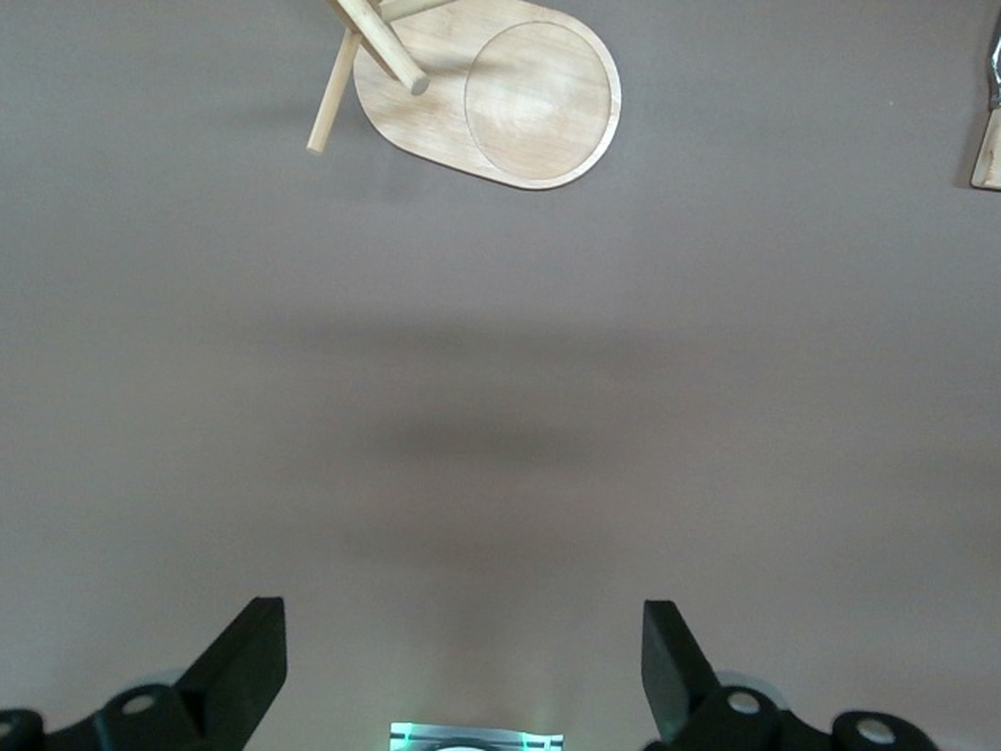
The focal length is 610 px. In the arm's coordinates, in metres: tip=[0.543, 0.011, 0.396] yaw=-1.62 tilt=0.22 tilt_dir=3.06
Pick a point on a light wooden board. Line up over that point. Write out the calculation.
Light wooden board: pixel (520, 108)
Going straight down, the gripper lands at: (496, 315)
Offset right in the picture ≈ 0.022 m
Offset up in the picture ≈ 0.171 m
Picture right, in the arm's axes = (cos(yaw), sin(yaw)) = (cos(-1.62), sin(-1.62)) = (-0.049, -0.999)
Picture up, in the arm's axes = (-sin(yaw), cos(yaw)) = (0.999, -0.049)
Move = offset right × picture right + offset up × picture up = 0.022 × (-0.049, -0.999) + 0.171 × (0.999, -0.049) = (0.170, -0.030) m
Goal = tip + move = (0.543, 0.011) + (0.170, -0.030) = (0.713, -0.019) m
Length of the move = √(0.170² + (-0.030)²) = 0.173 m
Lined up before the move (within 0.02 m)? 0.173 ≥ 0.02, so no
